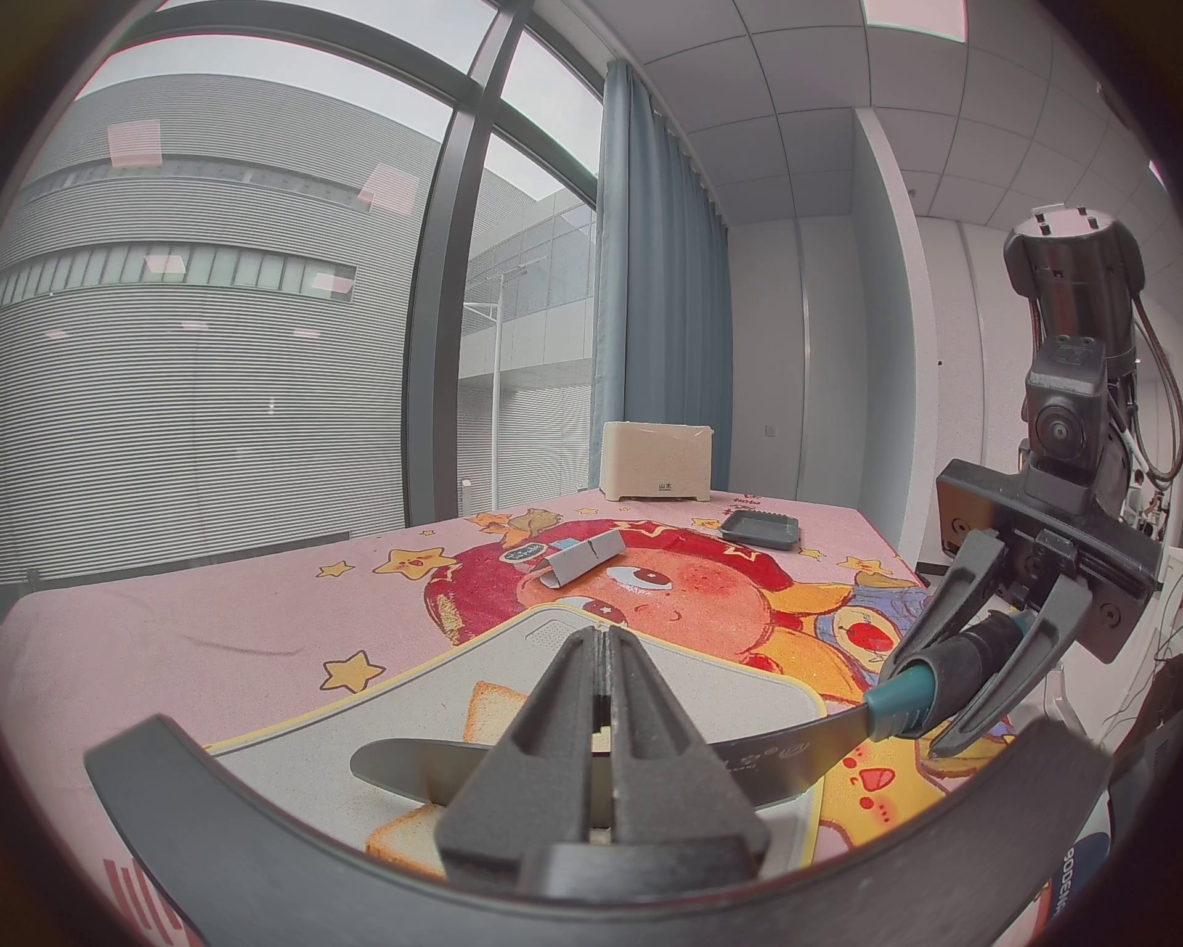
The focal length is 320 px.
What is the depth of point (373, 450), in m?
0.728
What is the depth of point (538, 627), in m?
0.211
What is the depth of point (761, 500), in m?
0.703
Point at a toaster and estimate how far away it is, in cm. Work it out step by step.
Location: (647, 462)
Edge pixels: (601, 460), (711, 464)
Span in the image = √((711 − 601)² + (464 − 460)²) = 110 px
Physical span ≈ 23.8 cm
Distance from the camera = focal length × physical span ÷ span in the image = 320 × 23.8 ÷ 110 = 69.2 cm
